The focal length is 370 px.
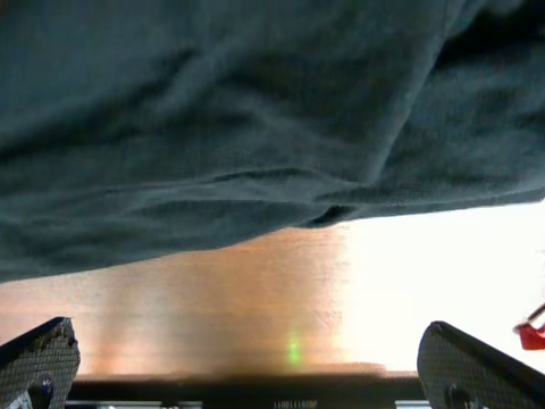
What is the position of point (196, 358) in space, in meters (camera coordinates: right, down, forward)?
(-0.076, 0.154, 0.364)

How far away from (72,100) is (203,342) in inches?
9.79

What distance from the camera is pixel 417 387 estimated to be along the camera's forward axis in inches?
15.09

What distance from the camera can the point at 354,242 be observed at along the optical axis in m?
0.249

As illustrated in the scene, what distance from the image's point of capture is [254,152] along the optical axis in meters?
0.184

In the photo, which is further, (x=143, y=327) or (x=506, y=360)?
(x=143, y=327)

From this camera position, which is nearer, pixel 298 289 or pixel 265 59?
pixel 265 59

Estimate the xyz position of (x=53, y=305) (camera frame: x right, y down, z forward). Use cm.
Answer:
(-18.9, 8.7, 30.5)

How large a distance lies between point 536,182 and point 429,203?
0.051 metres

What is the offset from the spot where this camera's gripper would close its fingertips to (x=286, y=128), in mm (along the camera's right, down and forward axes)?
(13, -71, 85)

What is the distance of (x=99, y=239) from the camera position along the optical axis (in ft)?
0.745

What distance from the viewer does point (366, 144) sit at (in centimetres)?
17.9

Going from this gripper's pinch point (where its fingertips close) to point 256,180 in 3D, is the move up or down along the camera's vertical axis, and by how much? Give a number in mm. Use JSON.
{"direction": "up", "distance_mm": 47}

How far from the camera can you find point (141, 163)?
18.5cm

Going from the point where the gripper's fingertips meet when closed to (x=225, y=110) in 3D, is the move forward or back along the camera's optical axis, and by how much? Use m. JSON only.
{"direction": "forward", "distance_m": 0.082}

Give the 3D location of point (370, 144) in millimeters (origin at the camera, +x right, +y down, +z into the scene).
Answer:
(46, -28, 179)

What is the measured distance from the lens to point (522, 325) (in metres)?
0.314

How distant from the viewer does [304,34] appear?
0.161 metres

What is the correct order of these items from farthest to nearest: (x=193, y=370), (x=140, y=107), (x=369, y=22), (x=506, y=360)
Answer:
(x=193, y=370)
(x=140, y=107)
(x=369, y=22)
(x=506, y=360)

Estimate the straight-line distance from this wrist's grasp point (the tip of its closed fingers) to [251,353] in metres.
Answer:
0.282

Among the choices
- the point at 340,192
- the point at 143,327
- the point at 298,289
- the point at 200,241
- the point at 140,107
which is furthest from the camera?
the point at 143,327

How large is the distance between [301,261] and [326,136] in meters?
0.111

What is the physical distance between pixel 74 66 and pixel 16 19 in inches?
1.15

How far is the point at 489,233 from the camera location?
0.244 m

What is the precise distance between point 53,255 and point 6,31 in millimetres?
137

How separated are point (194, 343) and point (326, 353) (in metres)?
0.125

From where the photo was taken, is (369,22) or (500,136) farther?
(500,136)
